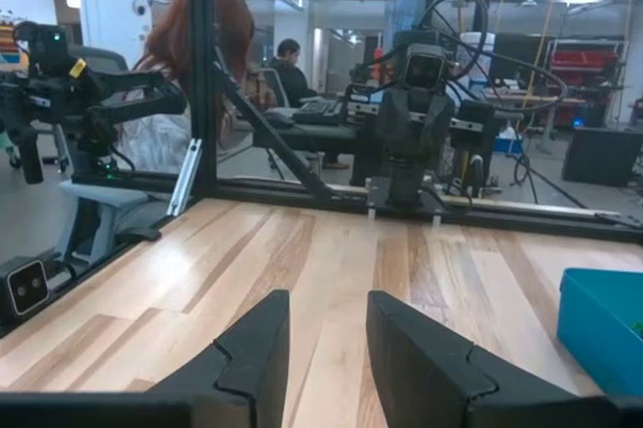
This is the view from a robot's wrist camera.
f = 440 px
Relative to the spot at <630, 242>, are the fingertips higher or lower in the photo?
Lower.

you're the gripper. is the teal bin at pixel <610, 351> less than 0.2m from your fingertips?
No.

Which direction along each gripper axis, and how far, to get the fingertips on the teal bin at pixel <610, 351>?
0.247m right, 0.154m down, 0.192m forward.

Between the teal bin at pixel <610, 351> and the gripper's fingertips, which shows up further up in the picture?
The gripper's fingertips.

